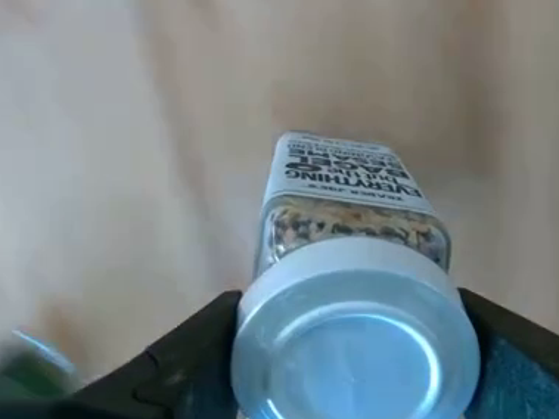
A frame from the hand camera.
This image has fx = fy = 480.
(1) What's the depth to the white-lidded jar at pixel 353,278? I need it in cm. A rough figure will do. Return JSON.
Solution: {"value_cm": 8}
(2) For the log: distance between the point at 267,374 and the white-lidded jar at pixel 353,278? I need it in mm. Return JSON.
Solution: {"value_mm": 23}
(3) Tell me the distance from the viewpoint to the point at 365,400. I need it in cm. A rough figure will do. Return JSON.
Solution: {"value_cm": 8}
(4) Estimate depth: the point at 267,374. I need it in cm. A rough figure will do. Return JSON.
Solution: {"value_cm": 8}
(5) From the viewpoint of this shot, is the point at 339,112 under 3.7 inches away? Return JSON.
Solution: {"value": false}
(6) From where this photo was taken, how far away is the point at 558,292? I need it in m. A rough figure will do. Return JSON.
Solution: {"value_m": 0.19}
